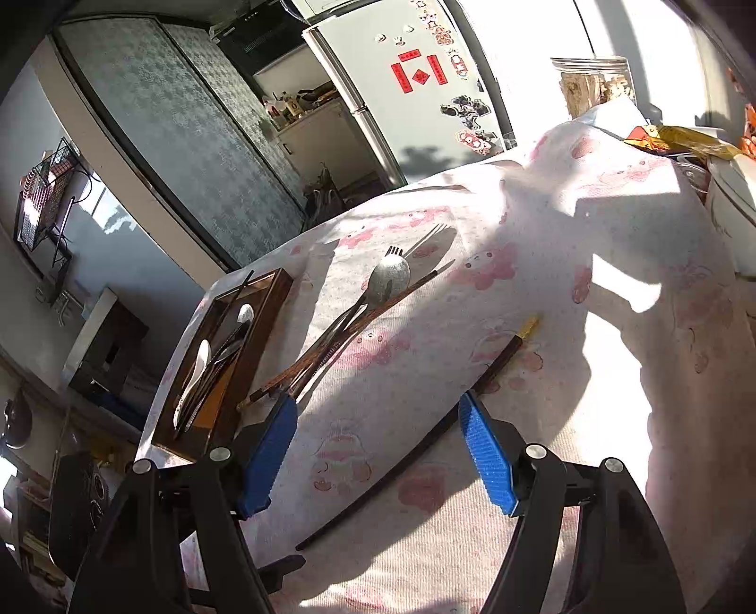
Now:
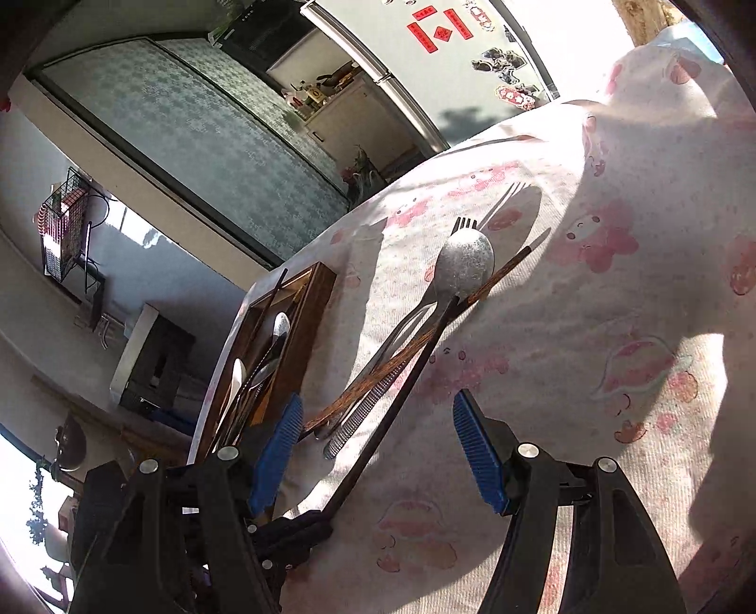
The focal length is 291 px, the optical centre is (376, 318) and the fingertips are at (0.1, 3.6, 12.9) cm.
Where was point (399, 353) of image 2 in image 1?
[337, 337]
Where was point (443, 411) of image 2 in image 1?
[365, 375]
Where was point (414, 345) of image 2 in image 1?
[348, 332]
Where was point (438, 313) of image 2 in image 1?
[367, 312]
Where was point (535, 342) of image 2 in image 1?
[430, 332]
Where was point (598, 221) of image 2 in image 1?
[491, 256]
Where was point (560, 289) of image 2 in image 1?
[453, 299]
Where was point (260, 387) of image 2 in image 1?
[224, 361]
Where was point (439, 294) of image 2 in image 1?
[369, 298]
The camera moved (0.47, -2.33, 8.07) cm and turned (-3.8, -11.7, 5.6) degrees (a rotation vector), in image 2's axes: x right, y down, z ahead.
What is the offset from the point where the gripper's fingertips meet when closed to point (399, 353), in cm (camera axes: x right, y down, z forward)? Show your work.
Match in image 1: (337, 337)
Lens distortion: small
Without the rotation = (337, 337) rotated by (3.8, 11.7, -5.6) degrees = (398, 318)
Parallax in y = 318 - 353 = -35 px
Pixels from centre = 318 - 318 = 0 px
Depth = (focal length * move down - pixels from centre * move ahead) / parallax = (291 * (-2.33) - 0 * 8.07) / (-35) = (-678.03 - 0) / (-35) = -678.03 / (-35) = 19.4 cm
Right of the camera = (x - centre x) * depth / focal length = (399 - 376) * 19.4 / 291 = 1.5 cm
Down from the camera = (y - centre y) * depth / focal length = (353 - 318) * 19.4 / 291 = 2.3 cm
From the fingertips = (right, down, depth) - fingertips = (1.5, 2.3, 19.4) - (0.1, 3.6, 12.9) = (1.4, -1.3, 6.5) cm
Between the fingers? no
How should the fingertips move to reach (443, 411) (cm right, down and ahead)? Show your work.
Match in image 1: (365, 375)
Lens distortion: too large to triangulate
Estimated depth ≈ 15.4 cm
Right of the camera ≈ 3.7 cm
Down from the camera ≈ 5.2 cm
From the fingertips = (right, down, depth) - fingertips = (3.7, 5.2, 15.4) - (0.1, 3.6, 12.9) = (3.6, 1.6, 2.5) cm
Between the fingers? no
